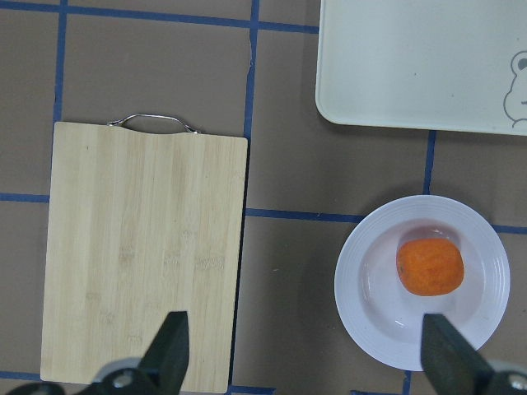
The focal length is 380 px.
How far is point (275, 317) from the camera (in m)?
0.52
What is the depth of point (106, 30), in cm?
48.9
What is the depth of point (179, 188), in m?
0.50
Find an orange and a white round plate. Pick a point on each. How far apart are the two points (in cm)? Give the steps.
Orange: at (431, 269), depth ≈ 44.3 cm
White round plate: at (381, 314), depth ≈ 50.5 cm
Offset in the image plane ≈ 8.2 cm
Depth offset = 50.5 − 44.3 = 6.2 cm
Distance = √(offset in the image plane² + depth offset²) = √(8.2² + 6.2²) = 10.3 cm
